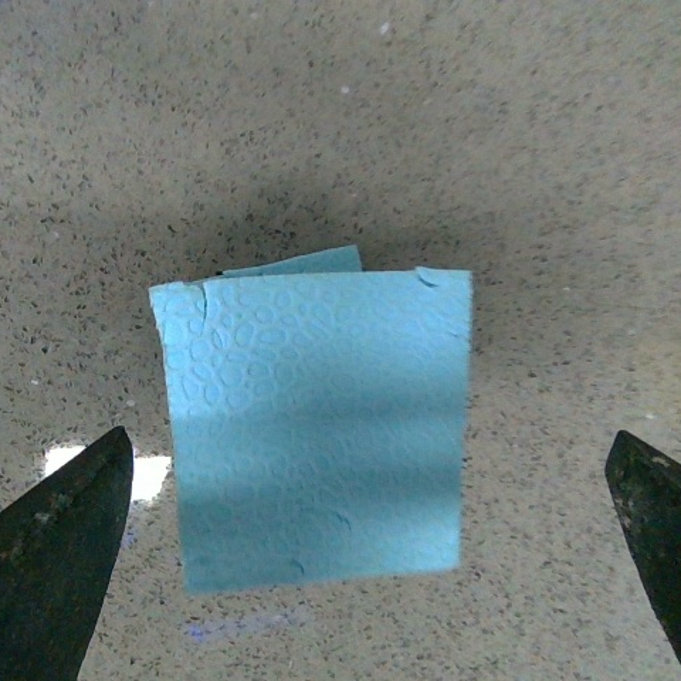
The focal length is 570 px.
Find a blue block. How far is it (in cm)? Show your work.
Location: (318, 383)
Edges: (173, 430), (464, 403)
Size in pixels = sqrt((464 - 173)**2 + (430 - 403)**2) = 292 px
Real size ~ 5.5 cm
Distance from the camera = focal length * real size / size in pixels = 570 * 5.5 / 292 = 10.7 cm
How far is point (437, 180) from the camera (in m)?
0.233
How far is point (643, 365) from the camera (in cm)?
25.4
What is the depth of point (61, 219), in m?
0.208
